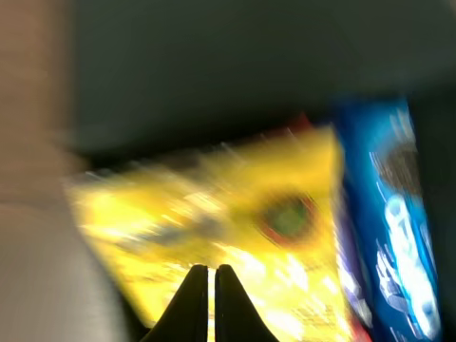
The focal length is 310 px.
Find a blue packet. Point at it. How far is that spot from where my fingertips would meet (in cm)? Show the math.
Where the fingertips would meet: at (207, 280), depth ≈ 9.5 cm
Blue packet: at (374, 128), depth ≈ 17.3 cm
Forward = object depth − fingertip depth = 17.3 − 9.5 = 7.8 cm
Right of the fingertips ≈ 9.3 cm
Down from the fingertips ≈ -5.8 cm
Straight-line distance = √(forward² + right² + down²) = √(7.8² + 9.3² + (-5.8)²) = 13.5 cm
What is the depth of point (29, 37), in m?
0.20
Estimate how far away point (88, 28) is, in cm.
20.3
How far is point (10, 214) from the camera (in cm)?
20.8
